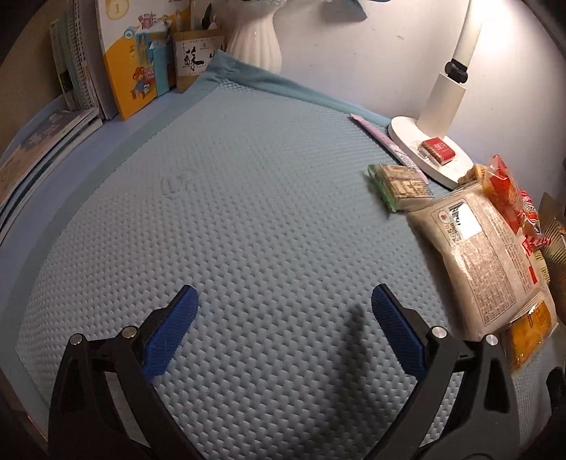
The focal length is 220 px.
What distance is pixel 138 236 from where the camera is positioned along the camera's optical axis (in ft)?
0.427

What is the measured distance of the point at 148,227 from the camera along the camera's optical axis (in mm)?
135

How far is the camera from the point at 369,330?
4.30 inches

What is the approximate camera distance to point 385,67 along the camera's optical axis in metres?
0.258

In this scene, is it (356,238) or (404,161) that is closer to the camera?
(356,238)

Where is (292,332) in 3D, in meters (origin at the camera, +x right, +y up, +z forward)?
(0.005, -0.056, 0.107)

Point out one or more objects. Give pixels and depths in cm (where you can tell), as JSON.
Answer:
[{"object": "small red packet", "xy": [439, 150], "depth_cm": 19.6}, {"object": "beige bread pack", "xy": [485, 262]}]

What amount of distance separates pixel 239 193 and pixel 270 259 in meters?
0.059

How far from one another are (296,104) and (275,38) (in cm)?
12.5

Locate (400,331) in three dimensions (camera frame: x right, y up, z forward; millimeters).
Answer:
(50, -44, 75)

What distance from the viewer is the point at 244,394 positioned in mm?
84

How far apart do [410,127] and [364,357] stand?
292mm

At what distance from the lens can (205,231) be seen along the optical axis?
13.8 centimetres

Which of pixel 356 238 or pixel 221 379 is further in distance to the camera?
pixel 356 238

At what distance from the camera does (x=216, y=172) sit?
173 mm

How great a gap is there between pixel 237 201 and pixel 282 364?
0.112 meters

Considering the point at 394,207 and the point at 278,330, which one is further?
the point at 394,207

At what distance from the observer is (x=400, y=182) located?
0.537 ft
